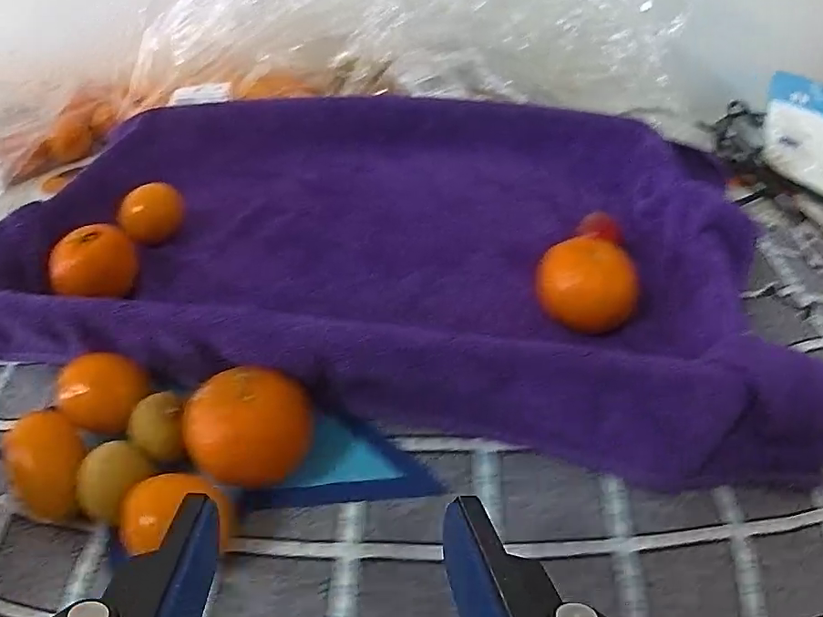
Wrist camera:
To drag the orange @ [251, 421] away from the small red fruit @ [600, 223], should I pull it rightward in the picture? no
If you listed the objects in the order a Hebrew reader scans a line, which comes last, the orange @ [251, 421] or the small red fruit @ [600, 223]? the orange
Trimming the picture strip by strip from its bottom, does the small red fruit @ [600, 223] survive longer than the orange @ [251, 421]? yes
